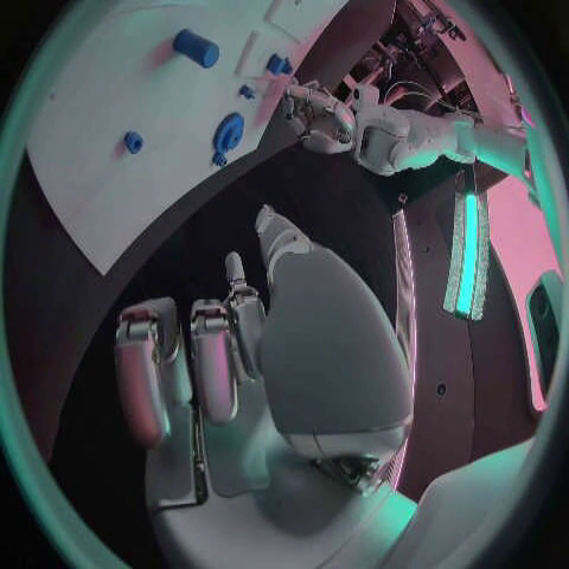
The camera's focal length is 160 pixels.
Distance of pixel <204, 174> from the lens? 24.7 cm
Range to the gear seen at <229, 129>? 19.7 cm
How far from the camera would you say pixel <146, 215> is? 16.9 cm
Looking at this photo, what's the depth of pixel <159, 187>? 16.3 cm
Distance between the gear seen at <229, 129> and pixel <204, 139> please 4.3 cm
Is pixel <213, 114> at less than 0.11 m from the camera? no
